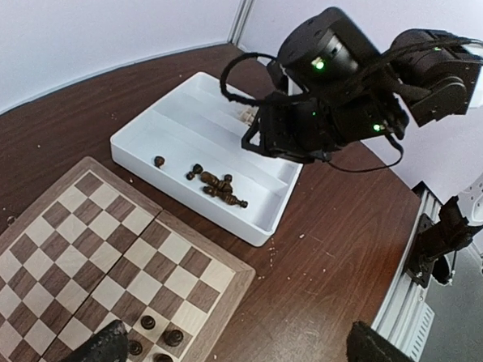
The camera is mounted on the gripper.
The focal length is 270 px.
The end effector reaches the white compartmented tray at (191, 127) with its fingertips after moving 0.084 m left, 0.007 m up and 0.419 m forward.
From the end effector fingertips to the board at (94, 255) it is 0.252 m.
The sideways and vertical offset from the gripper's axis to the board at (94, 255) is 0.167 m left and 0.091 m down.
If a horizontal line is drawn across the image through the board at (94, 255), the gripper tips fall below it.
